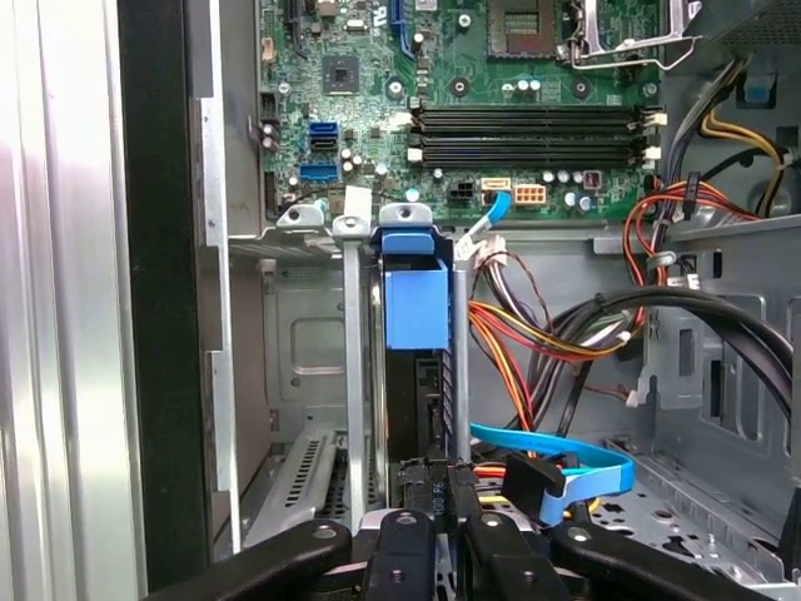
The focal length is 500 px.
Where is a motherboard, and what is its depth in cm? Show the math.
Location: (438, 103)
Edges: (260, 111), (650, 111)
Size in pixels = 650 - 260 = 390 px
Real size ≈ 22.9 cm
Distance = focal length * real size / size in pixels = 500 * 22.9 / 390 = 29.4 cm
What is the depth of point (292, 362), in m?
0.32
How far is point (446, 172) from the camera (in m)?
0.30
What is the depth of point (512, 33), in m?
0.30
